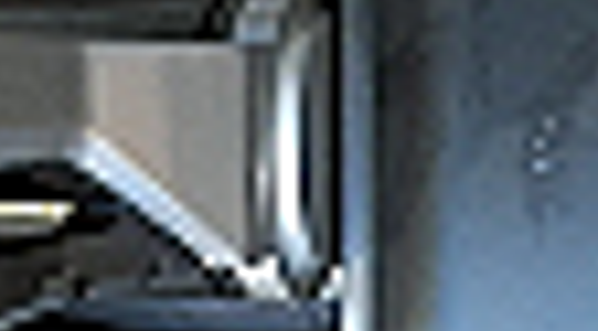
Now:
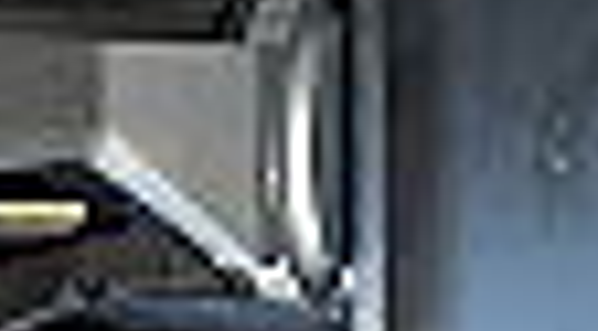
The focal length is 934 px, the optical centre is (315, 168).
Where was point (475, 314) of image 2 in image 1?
[463, 313]
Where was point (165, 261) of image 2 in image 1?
[154, 261]
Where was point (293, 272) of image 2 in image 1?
[282, 271]
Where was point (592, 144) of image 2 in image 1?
[580, 143]
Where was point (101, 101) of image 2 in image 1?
[87, 100]
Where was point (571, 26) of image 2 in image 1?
[558, 25]
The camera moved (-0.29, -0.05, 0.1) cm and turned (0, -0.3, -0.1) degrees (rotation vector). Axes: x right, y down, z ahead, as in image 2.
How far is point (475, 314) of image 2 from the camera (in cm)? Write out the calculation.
Same point in image 1: (463, 313)
Lens distortion: small
With the camera's turn undone = (463, 313) rotated by (0, 0.3, 0.1) degrees = (468, 313)
Shift in x = 468 − 475 = -7 px, too small to triangulate
Depth ≈ 38.2 cm
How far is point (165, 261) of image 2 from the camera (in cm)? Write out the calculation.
Same point in image 1: (154, 261)
Lens distortion: small
With the camera's turn undone = (154, 261) rotated by (0, 0.3, 0.1) degrees = (159, 261)
Shift in x = 159 − 165 = -6 px, too small to triangulate
Depth ≈ 28.2 cm
